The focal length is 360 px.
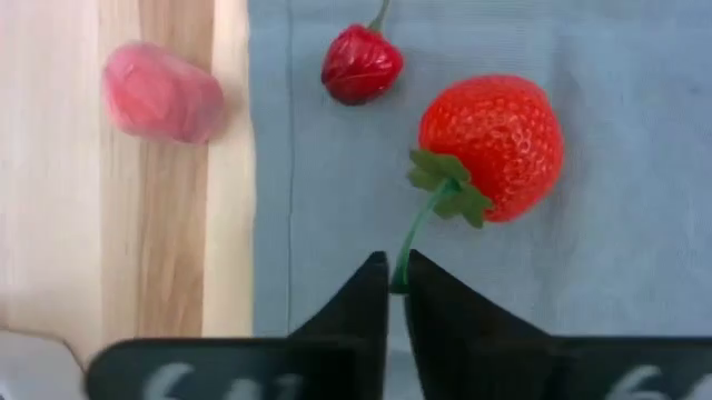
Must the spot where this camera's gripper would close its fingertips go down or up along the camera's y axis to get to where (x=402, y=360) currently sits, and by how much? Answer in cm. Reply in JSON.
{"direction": "down", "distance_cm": 3.6}

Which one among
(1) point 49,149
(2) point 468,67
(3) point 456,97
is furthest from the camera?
(1) point 49,149

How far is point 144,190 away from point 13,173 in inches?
2.12

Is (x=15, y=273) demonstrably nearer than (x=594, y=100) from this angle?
No

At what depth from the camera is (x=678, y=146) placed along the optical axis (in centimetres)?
10.6

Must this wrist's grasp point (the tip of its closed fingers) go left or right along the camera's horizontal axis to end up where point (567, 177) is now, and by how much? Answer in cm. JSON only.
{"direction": "right", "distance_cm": 5.4}

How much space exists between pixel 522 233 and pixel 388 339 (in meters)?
0.06

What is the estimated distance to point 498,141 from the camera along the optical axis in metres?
0.08

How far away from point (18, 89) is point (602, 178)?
0.665 feet

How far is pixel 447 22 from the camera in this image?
108 millimetres

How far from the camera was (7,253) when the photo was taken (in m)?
0.14

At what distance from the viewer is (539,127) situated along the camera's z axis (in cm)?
8.4

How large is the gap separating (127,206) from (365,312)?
11.0 cm

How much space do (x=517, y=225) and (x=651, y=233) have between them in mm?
40

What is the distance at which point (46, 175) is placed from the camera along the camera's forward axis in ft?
0.44

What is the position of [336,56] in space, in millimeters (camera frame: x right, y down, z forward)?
(-6, -41, 99)

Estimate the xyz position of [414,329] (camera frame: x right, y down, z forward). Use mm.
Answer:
(13, 31, 89)

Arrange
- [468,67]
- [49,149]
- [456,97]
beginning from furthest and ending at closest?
[49,149] > [468,67] > [456,97]

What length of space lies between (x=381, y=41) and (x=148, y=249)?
110mm

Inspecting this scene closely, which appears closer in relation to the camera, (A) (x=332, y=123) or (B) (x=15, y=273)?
(A) (x=332, y=123)

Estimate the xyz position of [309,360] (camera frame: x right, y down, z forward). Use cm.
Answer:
(-0.5, 1.6, 3.5)

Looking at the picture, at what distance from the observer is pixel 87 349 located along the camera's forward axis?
0.14 meters

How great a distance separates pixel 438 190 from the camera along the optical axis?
93 millimetres

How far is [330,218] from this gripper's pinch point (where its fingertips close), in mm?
27

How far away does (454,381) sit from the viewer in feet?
0.21

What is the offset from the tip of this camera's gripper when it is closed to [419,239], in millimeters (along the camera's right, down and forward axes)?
(10, -7, 10)

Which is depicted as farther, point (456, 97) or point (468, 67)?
point (468, 67)
